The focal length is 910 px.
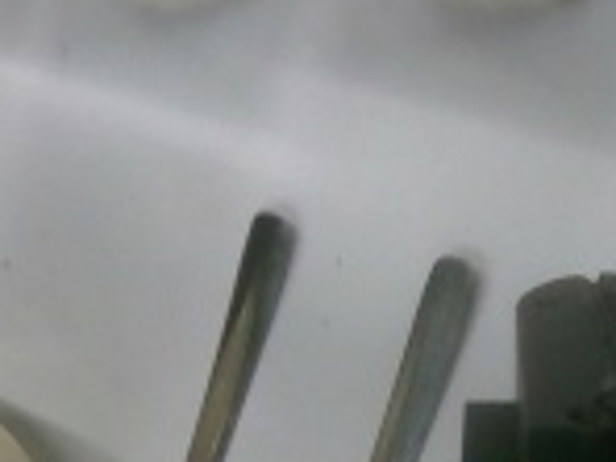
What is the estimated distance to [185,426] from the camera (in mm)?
198

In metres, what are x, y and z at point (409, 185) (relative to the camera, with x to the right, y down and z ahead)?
(0.020, -0.009, 0.177)

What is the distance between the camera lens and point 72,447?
213 millimetres

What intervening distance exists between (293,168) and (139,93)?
4.3 centimetres

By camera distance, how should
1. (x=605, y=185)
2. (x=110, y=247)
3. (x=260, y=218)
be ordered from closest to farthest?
1. (x=605, y=185)
2. (x=260, y=218)
3. (x=110, y=247)

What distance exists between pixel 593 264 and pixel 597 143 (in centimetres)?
2.2

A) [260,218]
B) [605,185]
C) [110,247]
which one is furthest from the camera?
[110,247]

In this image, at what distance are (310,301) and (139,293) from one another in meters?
0.042

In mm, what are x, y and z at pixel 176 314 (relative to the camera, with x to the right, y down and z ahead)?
(-26, 18, 202)

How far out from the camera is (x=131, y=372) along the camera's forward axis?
20.6 centimetres

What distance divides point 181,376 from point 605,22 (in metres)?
0.113

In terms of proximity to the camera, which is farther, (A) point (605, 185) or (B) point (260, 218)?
(B) point (260, 218)

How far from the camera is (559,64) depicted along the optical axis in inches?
6.46

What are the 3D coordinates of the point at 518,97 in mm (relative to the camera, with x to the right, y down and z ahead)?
(39, -25, 168)

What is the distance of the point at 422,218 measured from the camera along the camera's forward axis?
0.175 metres

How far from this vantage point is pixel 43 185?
0.737ft

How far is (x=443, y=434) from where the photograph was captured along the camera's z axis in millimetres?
168

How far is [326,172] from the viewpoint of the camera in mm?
187

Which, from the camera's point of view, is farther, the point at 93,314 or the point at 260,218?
the point at 93,314

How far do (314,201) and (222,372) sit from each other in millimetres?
40

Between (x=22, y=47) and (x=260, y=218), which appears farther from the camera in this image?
(x=22, y=47)

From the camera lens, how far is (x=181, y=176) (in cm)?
20.5
